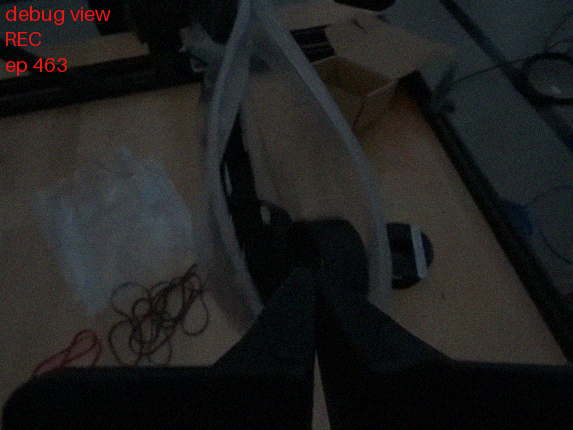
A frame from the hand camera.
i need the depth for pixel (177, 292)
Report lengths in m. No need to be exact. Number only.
0.44

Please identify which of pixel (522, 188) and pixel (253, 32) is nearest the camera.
pixel (253, 32)

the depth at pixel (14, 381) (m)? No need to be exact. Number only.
0.38

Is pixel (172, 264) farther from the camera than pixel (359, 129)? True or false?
false

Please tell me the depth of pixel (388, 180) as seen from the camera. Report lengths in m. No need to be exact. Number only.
0.52

